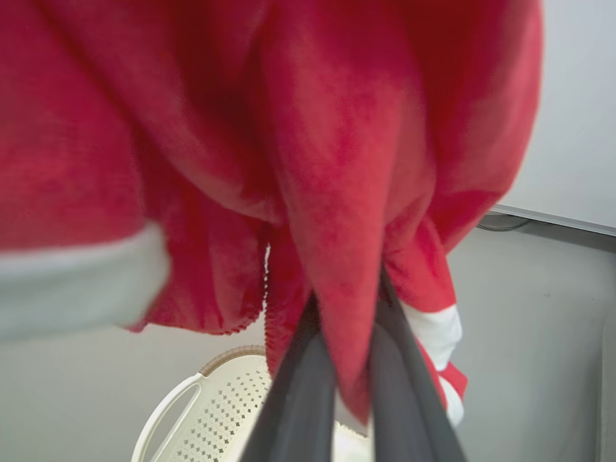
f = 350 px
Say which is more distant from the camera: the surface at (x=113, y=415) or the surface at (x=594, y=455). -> surface at (x=113, y=415)
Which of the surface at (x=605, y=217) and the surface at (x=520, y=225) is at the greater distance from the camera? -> surface at (x=520, y=225)
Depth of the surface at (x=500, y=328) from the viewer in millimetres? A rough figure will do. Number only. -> 552
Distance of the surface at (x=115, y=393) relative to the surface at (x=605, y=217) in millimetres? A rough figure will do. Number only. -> 889
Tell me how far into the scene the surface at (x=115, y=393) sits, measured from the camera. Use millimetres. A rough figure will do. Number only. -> 593
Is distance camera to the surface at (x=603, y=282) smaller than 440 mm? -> no
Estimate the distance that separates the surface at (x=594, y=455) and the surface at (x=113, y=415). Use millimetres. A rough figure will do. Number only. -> 698
